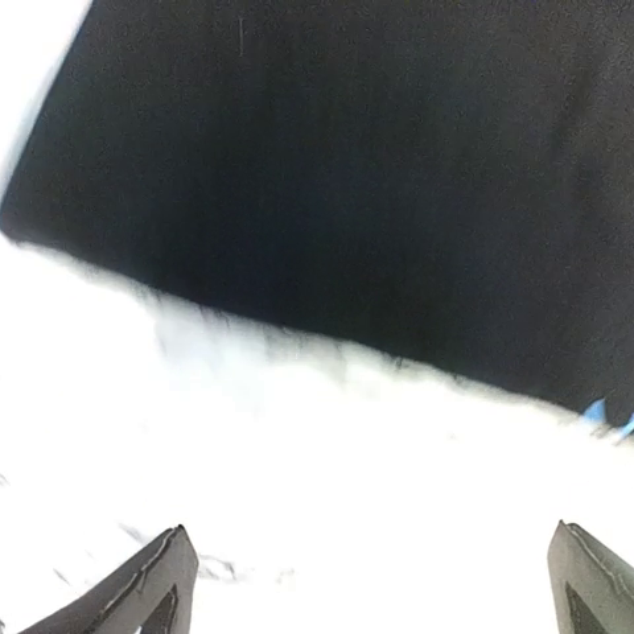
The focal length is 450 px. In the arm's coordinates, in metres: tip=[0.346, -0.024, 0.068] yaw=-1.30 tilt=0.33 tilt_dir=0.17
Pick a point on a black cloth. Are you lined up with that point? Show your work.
Black cloth: pixel (507, 194)
Spot straight below the gripper: (366, 456)
Error right in the picture ~ 0.052 m
Error up in the picture ~ 0.093 m
Picture right, in the arm's axes = (cos(yaw), sin(yaw)) = (cos(-1.30), sin(-1.30)) = (0.267, -0.964)
Picture up, in the arm's axes = (-sin(yaw), cos(yaw)) = (0.964, 0.267)
Move = error right * picture right + error up * picture up = 0.052 * (0.267, -0.964) + 0.093 * (0.964, 0.267) = (0.104, -0.025) m
Target = tip + move = (0.346, -0.024) + (0.104, -0.025) = (0.450, -0.049) m
Distance to move = sqrt(0.104**2 + (-0.025)**2) = 0.107 m
Lined up (within 0.02 m)? 0.107 >= 0.02, so no
